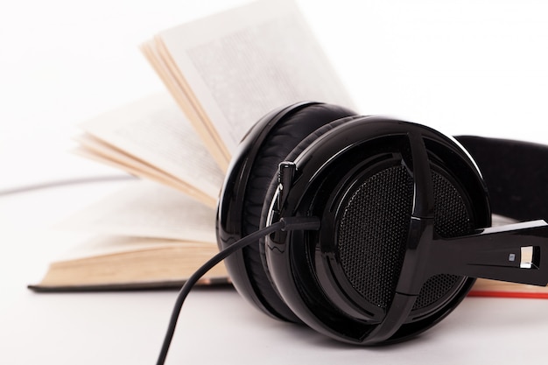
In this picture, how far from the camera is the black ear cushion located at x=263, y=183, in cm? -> 51.3
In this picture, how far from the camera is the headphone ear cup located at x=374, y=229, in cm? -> 48.0
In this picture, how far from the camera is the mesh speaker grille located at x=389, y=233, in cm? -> 48.1
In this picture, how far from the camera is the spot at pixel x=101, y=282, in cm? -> 60.7
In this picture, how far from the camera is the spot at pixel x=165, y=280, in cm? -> 60.1
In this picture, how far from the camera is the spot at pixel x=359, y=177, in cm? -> 47.6
